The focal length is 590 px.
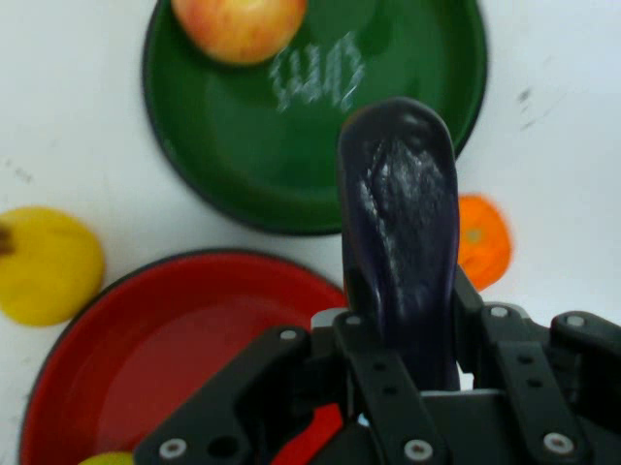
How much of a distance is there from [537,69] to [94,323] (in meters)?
0.328

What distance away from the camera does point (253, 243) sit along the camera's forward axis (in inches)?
15.34

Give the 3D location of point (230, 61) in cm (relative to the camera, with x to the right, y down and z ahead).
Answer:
(-5.3, -11.1, 38.4)

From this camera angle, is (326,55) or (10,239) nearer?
(10,239)

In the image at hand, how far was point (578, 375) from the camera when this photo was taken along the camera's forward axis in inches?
5.76

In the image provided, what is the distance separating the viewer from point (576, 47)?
390 millimetres

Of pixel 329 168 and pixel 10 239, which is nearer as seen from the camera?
pixel 10 239

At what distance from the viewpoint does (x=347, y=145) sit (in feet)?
0.551

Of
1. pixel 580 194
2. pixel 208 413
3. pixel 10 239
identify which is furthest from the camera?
pixel 580 194

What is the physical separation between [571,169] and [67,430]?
362 millimetres

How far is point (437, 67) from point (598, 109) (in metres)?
0.107

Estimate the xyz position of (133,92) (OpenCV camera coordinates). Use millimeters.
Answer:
(-123, -97, 410)

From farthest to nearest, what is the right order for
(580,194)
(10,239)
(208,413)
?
(580,194) > (10,239) > (208,413)

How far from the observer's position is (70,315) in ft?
1.199

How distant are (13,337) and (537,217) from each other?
35.2 centimetres

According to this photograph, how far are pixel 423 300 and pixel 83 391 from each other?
11.44 inches

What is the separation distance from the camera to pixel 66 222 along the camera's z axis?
359 mm

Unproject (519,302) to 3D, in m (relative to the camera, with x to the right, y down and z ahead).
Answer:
(0.132, 0.045, 0.373)

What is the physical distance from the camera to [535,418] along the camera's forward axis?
3.97 inches

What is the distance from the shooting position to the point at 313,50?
0.400 m

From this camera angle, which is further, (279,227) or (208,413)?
(279,227)

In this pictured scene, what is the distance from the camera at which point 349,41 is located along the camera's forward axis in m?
0.399

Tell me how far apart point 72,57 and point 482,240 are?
30.6cm
